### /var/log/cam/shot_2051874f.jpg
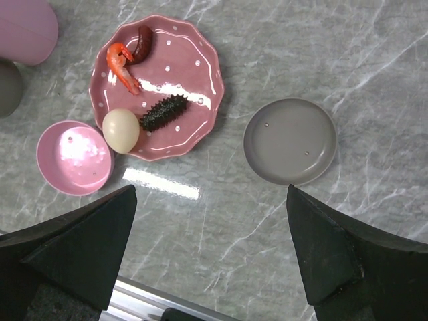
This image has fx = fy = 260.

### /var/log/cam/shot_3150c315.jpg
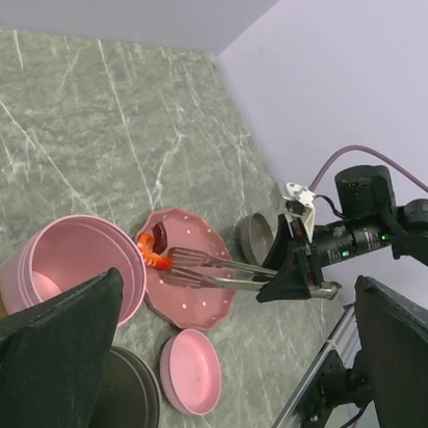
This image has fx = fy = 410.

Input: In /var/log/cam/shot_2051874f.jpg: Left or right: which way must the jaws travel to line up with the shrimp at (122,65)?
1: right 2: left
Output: 2
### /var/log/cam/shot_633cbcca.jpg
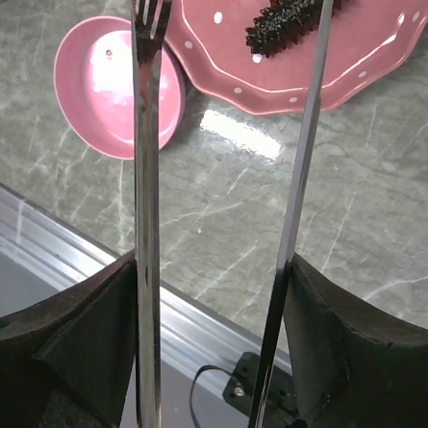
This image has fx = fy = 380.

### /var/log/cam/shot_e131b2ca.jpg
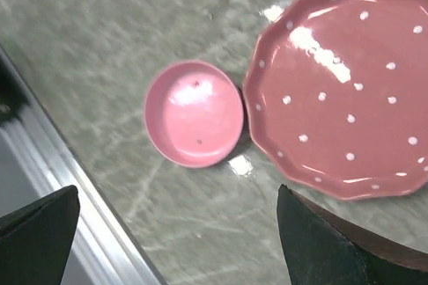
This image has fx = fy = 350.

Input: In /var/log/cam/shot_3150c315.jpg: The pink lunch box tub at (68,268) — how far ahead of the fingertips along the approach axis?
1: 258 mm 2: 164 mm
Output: 2
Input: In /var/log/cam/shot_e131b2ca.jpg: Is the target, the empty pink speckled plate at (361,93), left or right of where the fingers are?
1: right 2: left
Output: 1
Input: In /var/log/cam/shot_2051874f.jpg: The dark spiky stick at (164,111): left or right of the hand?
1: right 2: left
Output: 2
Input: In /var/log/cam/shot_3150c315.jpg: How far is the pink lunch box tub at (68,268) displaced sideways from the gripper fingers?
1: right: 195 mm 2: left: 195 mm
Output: 2
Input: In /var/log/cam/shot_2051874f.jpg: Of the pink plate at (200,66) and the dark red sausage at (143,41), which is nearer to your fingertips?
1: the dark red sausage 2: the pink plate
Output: 2
